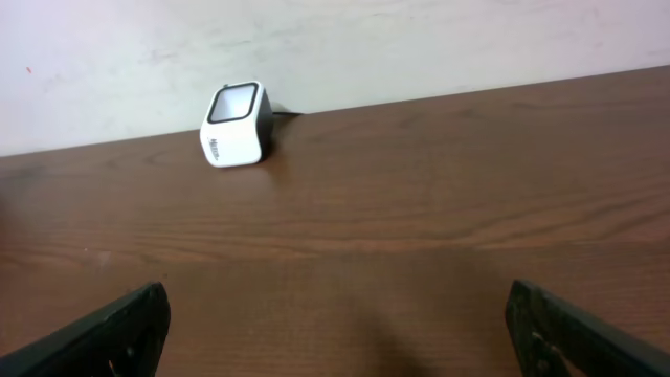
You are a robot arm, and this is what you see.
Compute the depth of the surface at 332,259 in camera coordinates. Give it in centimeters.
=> ~32.1cm
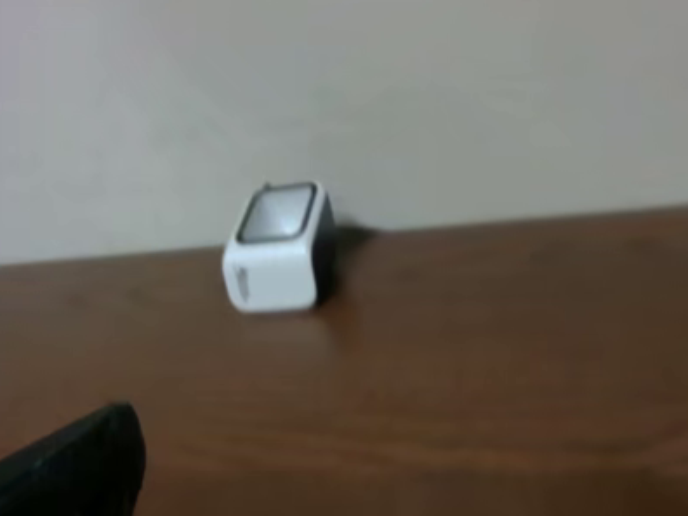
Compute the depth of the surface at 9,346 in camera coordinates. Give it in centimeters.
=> ~62.3cm
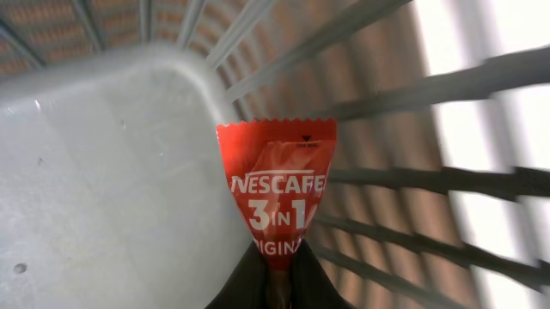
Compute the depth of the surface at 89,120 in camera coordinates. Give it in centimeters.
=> ~22.4cm
